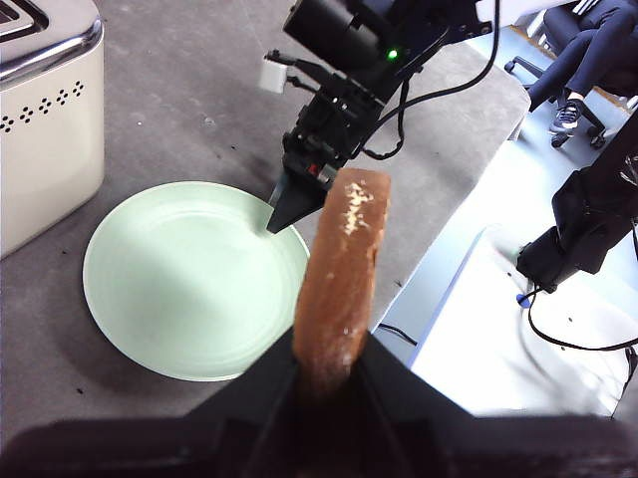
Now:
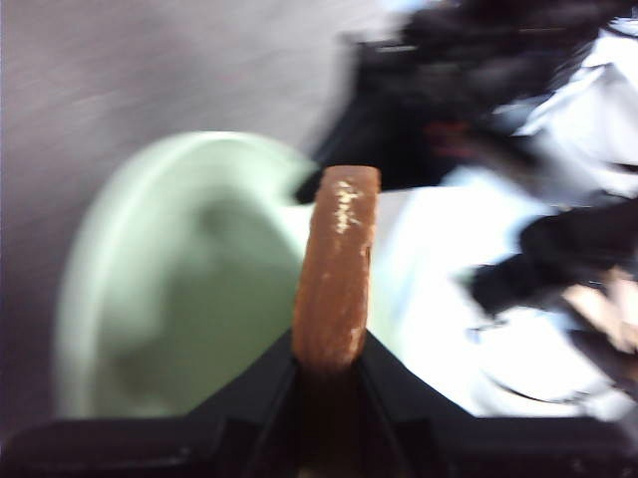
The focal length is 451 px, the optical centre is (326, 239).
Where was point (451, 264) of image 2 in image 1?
[501, 243]
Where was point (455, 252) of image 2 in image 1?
[505, 233]
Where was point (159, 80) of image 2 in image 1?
[249, 107]
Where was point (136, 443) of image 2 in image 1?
on the gripper
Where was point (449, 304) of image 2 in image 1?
[498, 274]
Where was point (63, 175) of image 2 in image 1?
[184, 169]
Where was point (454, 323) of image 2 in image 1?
[502, 289]
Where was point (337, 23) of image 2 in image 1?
hidden
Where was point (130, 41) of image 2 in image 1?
[228, 83]
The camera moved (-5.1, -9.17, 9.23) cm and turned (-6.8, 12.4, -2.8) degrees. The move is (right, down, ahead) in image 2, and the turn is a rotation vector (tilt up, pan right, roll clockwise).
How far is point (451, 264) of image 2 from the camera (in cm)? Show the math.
In image 1: (501, 243)
Lens distortion: small
With the camera's turn undone = (501, 243) rotated by (6.8, -12.4, 2.8) degrees = (397, 196)
Disparity in y = 196 - 264 = -68 px
Pixels from centre = 196 - 239 = -43 px
Depth = (focal length · move down - pixels from centre · move ahead) / disparity = (451 · (-9.17) - (-43) · 9.23) / (-68) = (-4135.67 - (-396.89)) / (-68) = -3738.78 / (-68) = 55.0 cm
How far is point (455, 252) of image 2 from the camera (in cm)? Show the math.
In image 1: (505, 233)
Lens distortion: small
With the camera's turn undone = (505, 233) rotated by (6.8, -12.4, 2.8) degrees = (402, 187)
Disparity in y = 187 - 252 = -65 px
Pixels from centre = 187 - 239 = -52 px
Depth = (focal length · move down - pixels from centre · move ahead) / disparity = (451 · (-9.17) - (-52) · 9.23) / (-65) = (-4135.67 - (-479.96)) / (-65) = -3655.71 / (-65) = 56.2 cm
